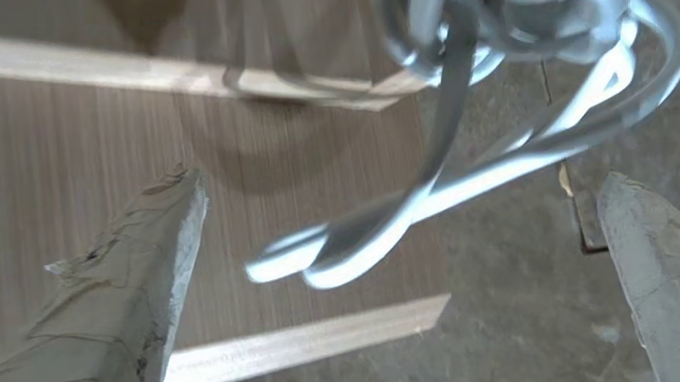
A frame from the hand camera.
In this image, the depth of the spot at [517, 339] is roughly 28.0 cm.
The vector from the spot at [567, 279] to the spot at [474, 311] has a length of 6.2 cm.
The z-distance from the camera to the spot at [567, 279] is 25.5 cm.
